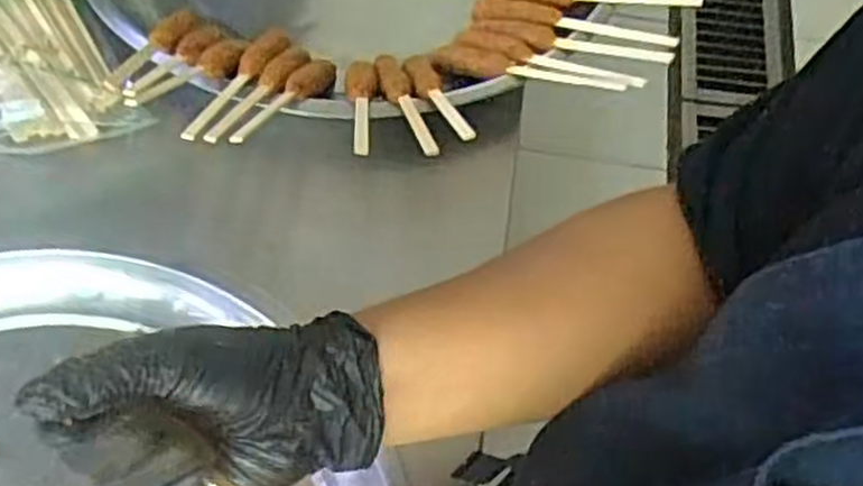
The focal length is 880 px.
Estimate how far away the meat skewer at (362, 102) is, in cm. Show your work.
Endpoints: (362, 60), (362, 156)
Actual size: about 7.2 cm
Size in the image = 156 - 60 = 96 px
Distance = focal length * actual size / size in the image = 880 * 7.2 / 96 = 66.0 cm
